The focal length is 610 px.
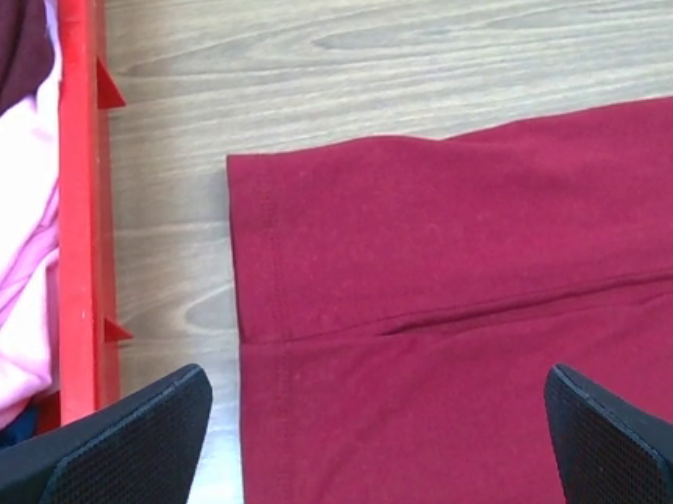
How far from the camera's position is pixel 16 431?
0.291 meters

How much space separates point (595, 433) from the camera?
10.7cm

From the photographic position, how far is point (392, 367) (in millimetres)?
319

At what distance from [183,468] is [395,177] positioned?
25.3 cm

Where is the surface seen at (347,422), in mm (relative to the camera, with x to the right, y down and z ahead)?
(6, 87, 309)

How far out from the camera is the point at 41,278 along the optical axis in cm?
29.6

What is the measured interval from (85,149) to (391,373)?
18.2 cm

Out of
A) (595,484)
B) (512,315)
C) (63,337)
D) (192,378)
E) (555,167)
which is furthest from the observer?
(555,167)

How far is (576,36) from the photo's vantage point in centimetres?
40.5

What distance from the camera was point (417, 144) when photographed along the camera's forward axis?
0.365 metres

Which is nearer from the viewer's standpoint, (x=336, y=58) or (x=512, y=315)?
(x=512, y=315)

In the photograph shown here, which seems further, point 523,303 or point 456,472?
point 523,303

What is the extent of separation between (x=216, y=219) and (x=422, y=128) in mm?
136

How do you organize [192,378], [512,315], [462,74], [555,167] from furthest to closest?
[462,74]
[555,167]
[512,315]
[192,378]

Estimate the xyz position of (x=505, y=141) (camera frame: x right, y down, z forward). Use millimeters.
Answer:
(103, -67, 370)

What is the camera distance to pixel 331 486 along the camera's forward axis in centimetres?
29.7

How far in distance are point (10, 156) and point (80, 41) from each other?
67 millimetres

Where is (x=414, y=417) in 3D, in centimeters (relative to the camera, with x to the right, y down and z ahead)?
(4.1, 8.6, 30.9)

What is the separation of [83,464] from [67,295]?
7.41 inches

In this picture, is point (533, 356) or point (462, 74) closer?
point (533, 356)

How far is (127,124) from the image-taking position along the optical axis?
0.390m

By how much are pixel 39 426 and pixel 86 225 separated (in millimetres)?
105

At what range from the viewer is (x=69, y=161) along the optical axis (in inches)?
11.53
